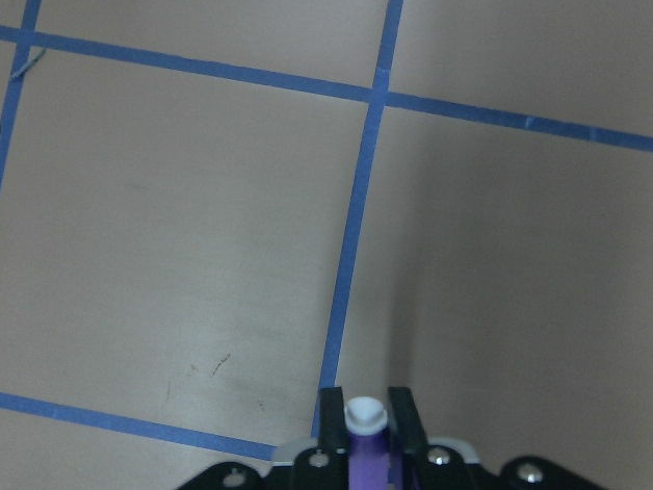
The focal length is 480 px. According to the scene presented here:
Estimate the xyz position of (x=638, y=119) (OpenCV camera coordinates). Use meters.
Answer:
(0.205, -0.083, 0.315)

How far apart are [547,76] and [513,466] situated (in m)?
0.284

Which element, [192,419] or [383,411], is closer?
[383,411]

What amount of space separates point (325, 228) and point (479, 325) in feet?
0.385

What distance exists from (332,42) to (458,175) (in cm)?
12.1

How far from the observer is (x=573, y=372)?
0.309m

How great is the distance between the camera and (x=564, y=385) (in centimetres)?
30.9

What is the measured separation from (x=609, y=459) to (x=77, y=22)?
45.1 cm

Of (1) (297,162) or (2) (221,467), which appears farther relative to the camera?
(1) (297,162)

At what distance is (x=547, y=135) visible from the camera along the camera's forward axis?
1.034 ft

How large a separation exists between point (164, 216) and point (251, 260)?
6.4cm

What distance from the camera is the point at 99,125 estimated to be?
32.0 centimetres

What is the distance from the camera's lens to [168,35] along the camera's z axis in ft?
1.055

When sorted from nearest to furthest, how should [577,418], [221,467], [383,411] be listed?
[221,467] < [383,411] < [577,418]

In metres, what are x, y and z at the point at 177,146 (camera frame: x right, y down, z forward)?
(-0.098, -0.065, 0.319)

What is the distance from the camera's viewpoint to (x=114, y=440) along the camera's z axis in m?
0.312

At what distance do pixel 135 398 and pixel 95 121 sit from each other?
0.606 feet

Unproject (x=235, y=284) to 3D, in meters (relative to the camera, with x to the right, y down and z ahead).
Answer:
(-0.059, 0.026, 0.315)

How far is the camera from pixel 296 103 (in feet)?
1.045

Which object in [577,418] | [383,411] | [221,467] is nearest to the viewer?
[221,467]

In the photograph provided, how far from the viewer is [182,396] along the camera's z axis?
0.312 m

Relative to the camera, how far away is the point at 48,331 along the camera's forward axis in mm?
316
